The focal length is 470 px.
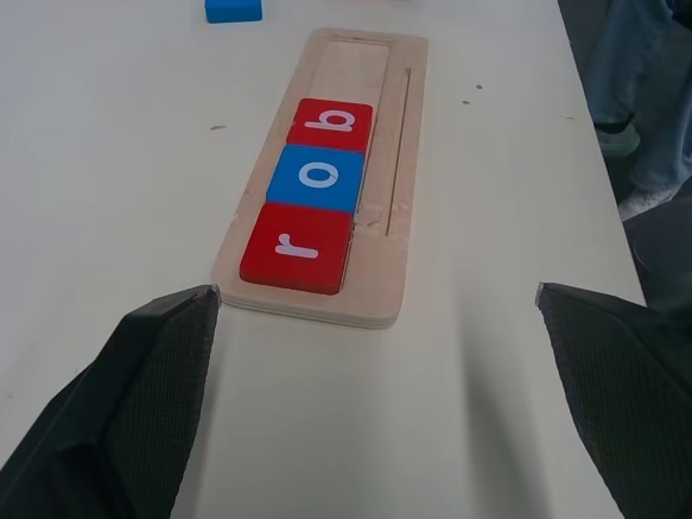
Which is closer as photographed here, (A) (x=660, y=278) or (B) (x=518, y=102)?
(B) (x=518, y=102)

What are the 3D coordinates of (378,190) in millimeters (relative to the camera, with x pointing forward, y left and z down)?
(172, -12, -25)

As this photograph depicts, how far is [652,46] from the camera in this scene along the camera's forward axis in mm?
888

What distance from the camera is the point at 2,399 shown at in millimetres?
128

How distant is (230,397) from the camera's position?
0.130 meters

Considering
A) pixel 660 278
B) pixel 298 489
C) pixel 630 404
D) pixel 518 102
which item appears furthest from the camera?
pixel 660 278

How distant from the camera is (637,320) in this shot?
0.076 metres

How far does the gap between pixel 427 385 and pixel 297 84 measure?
147mm

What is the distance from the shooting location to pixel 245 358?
0.449 ft

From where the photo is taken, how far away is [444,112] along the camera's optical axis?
8.30 inches

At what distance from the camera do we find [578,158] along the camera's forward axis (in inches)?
7.73

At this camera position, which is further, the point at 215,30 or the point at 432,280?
the point at 215,30

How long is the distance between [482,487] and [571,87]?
0.195 metres

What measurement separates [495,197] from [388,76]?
82mm

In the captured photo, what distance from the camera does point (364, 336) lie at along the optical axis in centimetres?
14.2

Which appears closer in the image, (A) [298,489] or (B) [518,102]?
(A) [298,489]

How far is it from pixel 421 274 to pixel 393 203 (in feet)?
0.094

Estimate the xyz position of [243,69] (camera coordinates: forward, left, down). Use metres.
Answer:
(0.229, 0.051, -0.094)

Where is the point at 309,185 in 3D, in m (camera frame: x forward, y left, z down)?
(0.165, 0.013, -0.026)

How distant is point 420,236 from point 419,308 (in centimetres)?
3.0

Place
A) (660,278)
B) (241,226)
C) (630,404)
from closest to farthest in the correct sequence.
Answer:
(630,404), (241,226), (660,278)

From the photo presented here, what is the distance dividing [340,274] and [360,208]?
0.032 meters

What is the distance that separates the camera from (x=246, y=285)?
0.145 m
